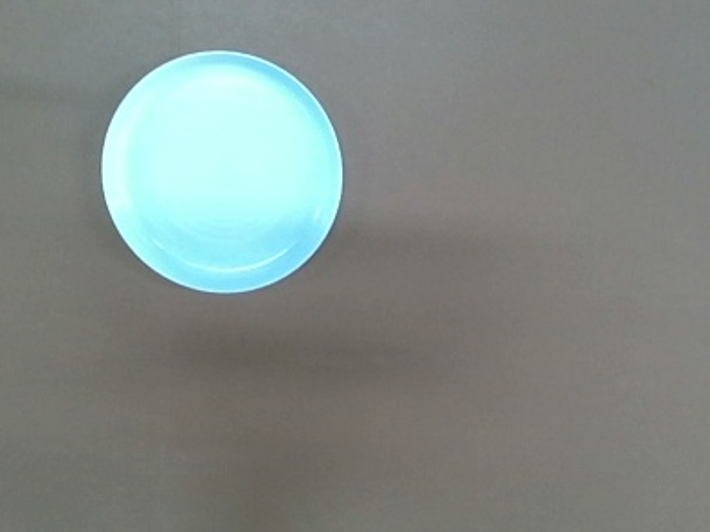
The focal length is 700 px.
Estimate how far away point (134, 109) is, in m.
0.530
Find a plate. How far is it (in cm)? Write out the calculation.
Pixel: (220, 152)
Edge pixels: (221, 51), (221, 293)
Span in the image = 293 − 51 = 242 px
True span ≈ 18.6 cm
Depth = focal length × true span / span in the image = 700 × 18.6 / 242 = 53.8 cm
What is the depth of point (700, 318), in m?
0.615
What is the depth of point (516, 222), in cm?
58.0
